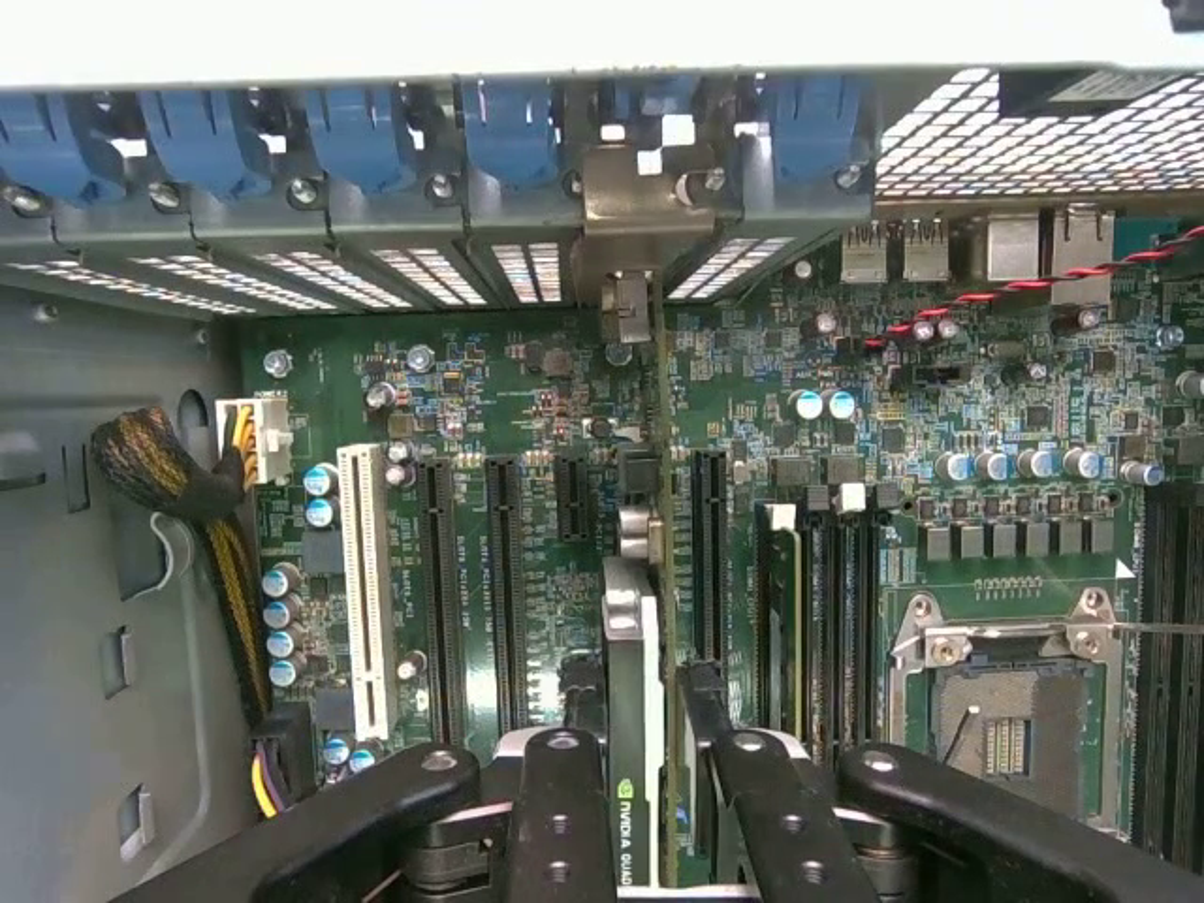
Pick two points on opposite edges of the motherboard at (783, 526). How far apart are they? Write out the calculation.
Actual span ≈ 27.6 cm
Edge pixels: (258, 490), (1144, 551)
Span in the image = √((1144 - 258)² + (551 - 490)²) = 888 px
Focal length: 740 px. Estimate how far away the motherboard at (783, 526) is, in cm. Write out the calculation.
Depth = focal length · actual span / span in the image = 740 · 27.6 / 888 = 23.0 cm
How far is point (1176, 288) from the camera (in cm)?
22.7
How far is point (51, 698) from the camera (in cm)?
14.4
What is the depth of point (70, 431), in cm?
15.2
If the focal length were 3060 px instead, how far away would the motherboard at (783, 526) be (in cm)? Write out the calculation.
Depth = focal length · actual span / span in the image = 3060 · 27.6 / 888 = 95.1 cm
